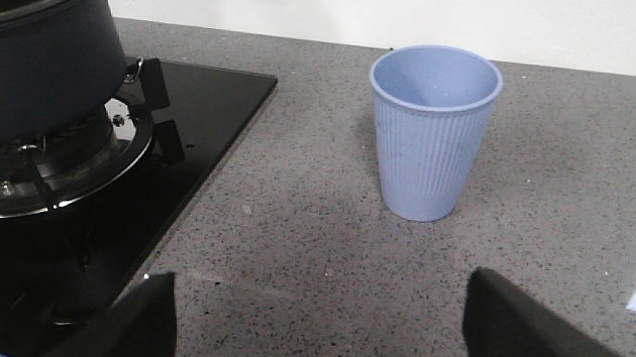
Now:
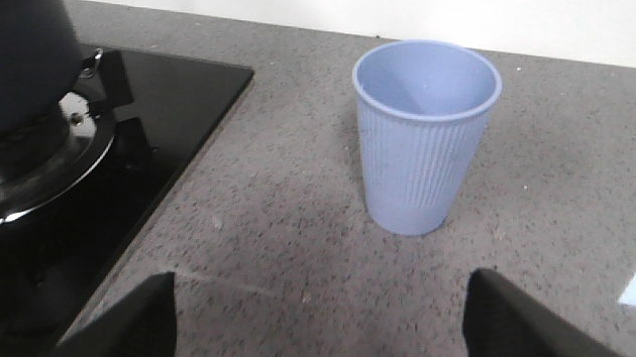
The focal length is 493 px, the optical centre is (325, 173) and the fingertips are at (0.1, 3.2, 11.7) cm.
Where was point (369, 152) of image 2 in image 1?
[385, 143]
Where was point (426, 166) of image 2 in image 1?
[435, 155]
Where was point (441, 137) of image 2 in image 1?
[449, 127]
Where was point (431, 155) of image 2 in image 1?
[440, 144]
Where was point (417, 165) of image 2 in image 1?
[427, 154]
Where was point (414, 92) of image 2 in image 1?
[424, 91]
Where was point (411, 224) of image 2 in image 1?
[423, 210]
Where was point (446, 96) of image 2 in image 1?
[454, 93]
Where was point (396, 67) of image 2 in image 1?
[408, 68]
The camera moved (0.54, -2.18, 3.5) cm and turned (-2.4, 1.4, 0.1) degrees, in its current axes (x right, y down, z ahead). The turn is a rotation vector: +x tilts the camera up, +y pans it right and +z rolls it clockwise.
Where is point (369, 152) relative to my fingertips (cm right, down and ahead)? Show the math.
In image 1: (385, 143)
Lens distortion: small
Corrected for the turn = (385, 143) rotated by (2.4, -1.4, -0.1) degrees = (373, 122)
Shift in y = 122 − 152 = -30 px
Pixels from centre = 122 − 173 = -51 px
Depth = (focal length × move down − pixels from centre × move ahead) ÷ shift = (493 × (-2.18) − (-51) × 3.5) ÷ (-30) = (-1074.74 − (-178.5)) ÷ (-30) = -896.24 ÷ (-30) = 29.9 cm
Right of the camera = (x − centre x) × depth ÷ focal length = (369 − 325) × 29.9 ÷ 493 = 2.7 cm
Down from the camera = (y − centre y) × depth ÷ focal length = (152 − 173) × 29.9 ÷ 493 = -1.3 cm
From the fingertips = (right, down, depth) − fingertips = (2.7, -1.3, 29.9) − (0.1, 3.2, 11.7) = (2.6, -4.5, 18.2) cm
Would closing now pinch that exact spot? no
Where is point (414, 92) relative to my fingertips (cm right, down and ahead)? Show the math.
In image 1: (424, 91)
Lens distortion: small
Corrected for the turn = (424, 91) rotated by (2.4, -1.4, -0.1) degrees = (412, 70)
Shift in y = 70 − 92 = -22 px
Pixels from centre = 70 − 173 = -103 px
Depth = (focal length × move down − pixels from centre × move ahead) ÷ shift = (493 × (-2.18) − (-103) × 3.5) ÷ (-22) = (-1074.74 − (-360.5)) ÷ (-22) = -714.24 ÷ (-22) = 32.5 cm
Right of the camera = (x − centre x) × depth ÷ focal length = (414 − 325) × 32.5 ÷ 493 = 5.9 cm
Down from the camera = (y − centre y) × depth ÷ focal length = (92 − 173) × 32.5 ÷ 493 = -5.3 cm
From the fingertips = (right, down, depth) − fingertips = (5.9, -5.3, 32.5) − (0.1, 3.2, 11.7) = (5.8, -8.5, 20.8) cm
Would closing now pinch that exact spot? no
